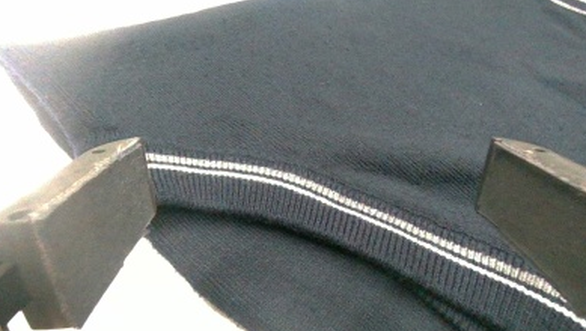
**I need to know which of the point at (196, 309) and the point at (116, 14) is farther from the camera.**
the point at (116, 14)

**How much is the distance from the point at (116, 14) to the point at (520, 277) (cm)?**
28.0 cm

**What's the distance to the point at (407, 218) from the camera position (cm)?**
12.4 cm

